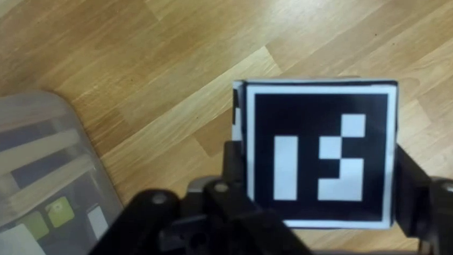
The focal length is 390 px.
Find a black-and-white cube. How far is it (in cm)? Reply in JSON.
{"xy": [318, 128], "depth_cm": 14.3}
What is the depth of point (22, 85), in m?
0.322
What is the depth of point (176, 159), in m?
0.339
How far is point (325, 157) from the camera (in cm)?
14.5
